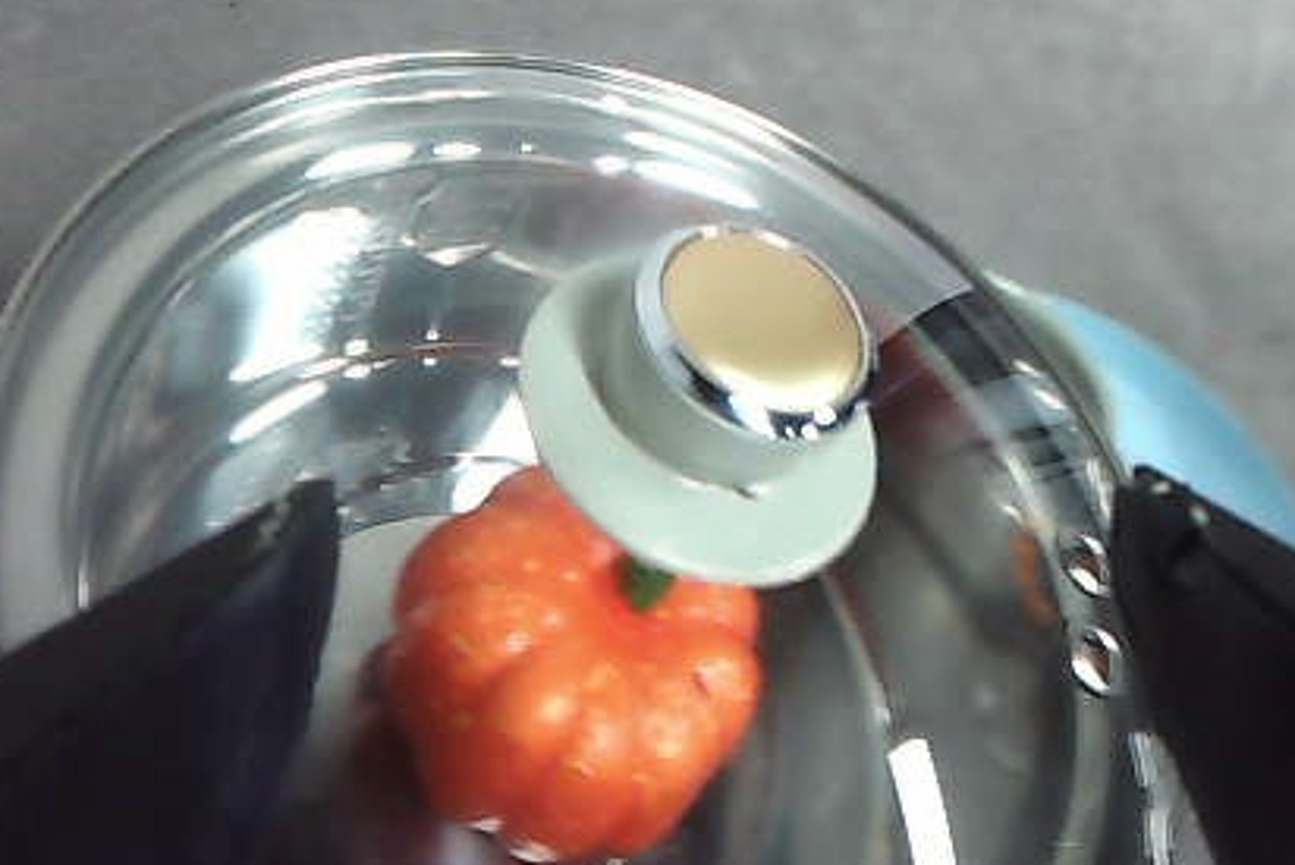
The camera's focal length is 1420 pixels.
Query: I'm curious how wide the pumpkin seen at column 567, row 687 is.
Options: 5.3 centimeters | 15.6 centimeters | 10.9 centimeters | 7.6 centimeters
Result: 7.6 centimeters
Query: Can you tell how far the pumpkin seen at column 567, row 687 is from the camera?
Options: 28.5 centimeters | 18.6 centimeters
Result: 28.5 centimeters
